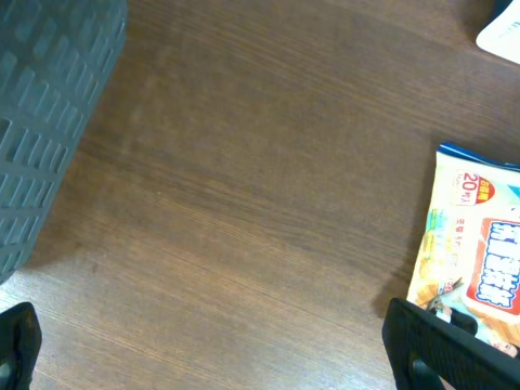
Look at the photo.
Input: Camera view: the packet left or right of the gripper? Answer in a sentence.
Output: Compared with the jaws, the packet is off to the right.
Input: Determine the axial distance between the fingertips and the packet. Answer in a sentence.
Output: The axial distance from the jaws to the packet is 22 cm.
